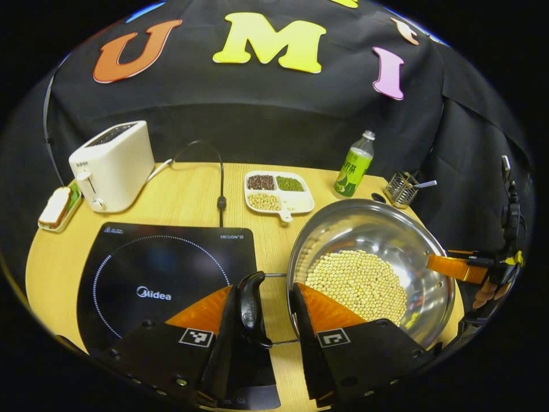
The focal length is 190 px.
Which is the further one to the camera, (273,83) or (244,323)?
(273,83)

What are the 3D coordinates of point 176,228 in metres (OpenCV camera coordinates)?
(-0.149, 0.038, 0.248)

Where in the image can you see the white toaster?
(111, 165)

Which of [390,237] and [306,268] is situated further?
[390,237]

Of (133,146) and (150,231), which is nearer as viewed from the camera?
(150,231)

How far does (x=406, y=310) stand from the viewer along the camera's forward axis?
0.167m

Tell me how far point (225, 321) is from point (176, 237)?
0.192 meters

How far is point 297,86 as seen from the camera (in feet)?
1.542

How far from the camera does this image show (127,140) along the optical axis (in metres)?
0.256

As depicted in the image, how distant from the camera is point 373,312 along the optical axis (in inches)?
6.56

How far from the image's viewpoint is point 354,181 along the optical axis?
41.7 cm

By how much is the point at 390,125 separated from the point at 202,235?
776mm

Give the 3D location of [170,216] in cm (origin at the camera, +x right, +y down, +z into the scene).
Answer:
(-20.4, 2.2, 31.8)

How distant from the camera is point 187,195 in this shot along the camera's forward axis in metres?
0.375

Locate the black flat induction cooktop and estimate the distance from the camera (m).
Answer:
[163,280], 0.177 m

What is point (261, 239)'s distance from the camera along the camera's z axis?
1.029 ft

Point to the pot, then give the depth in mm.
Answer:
(369, 268), 222 mm

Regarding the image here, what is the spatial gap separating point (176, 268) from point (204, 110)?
507 mm

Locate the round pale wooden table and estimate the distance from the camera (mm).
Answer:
(191,195), 378 mm

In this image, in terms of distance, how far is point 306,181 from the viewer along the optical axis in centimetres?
49.5

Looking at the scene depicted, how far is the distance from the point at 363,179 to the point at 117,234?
2.281ft
